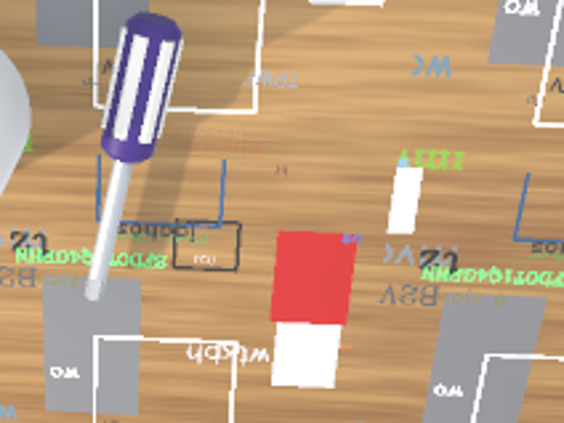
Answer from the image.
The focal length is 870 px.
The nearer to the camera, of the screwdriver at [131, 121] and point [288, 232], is the screwdriver at [131, 121].
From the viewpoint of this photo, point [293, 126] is 32.9 cm away.
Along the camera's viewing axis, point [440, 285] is 36.4 cm out.
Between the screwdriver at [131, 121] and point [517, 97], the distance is 14.1 cm.
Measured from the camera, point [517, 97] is 33.2 cm away.
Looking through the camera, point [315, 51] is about 31.8 cm away.
